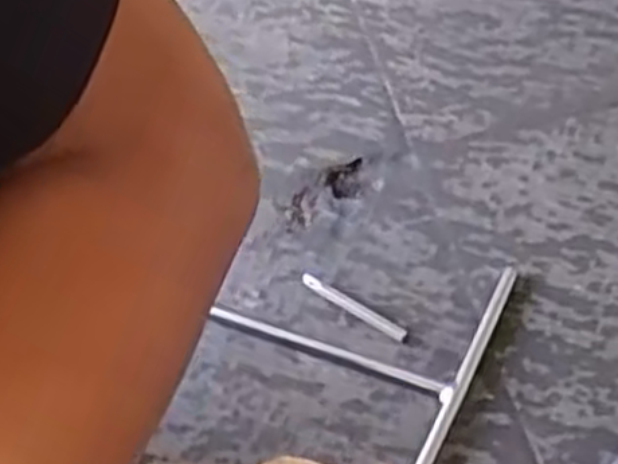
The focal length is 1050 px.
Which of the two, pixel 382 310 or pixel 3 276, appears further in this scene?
pixel 382 310

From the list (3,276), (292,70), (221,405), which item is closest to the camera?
(3,276)

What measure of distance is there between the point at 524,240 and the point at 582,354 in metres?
0.09

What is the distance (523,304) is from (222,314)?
0.19m

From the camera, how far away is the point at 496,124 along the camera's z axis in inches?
28.93

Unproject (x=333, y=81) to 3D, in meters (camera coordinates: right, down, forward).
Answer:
(0.019, -0.109, 0.775)

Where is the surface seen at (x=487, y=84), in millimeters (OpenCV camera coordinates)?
(129, -106, 765)

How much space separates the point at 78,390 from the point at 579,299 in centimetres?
44.2

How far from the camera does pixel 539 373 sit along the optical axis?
61.3 cm

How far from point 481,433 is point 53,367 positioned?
0.38 m

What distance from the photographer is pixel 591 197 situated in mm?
691

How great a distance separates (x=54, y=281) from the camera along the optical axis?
26.3 centimetres

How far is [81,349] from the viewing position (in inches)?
10.36

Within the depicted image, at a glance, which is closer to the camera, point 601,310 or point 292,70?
point 601,310

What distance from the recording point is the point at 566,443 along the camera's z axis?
0.58 meters

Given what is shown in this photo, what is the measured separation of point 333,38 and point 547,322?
11.41 inches

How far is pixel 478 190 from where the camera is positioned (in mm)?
706

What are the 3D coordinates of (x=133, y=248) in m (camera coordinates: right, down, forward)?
(-0.046, 0.005, 0.281)

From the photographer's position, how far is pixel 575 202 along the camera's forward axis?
2.262ft

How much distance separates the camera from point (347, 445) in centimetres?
59.4

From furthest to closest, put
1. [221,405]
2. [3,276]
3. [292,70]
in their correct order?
1. [292,70]
2. [221,405]
3. [3,276]

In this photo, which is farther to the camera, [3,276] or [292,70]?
[292,70]

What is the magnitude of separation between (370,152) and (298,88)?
0.292 ft
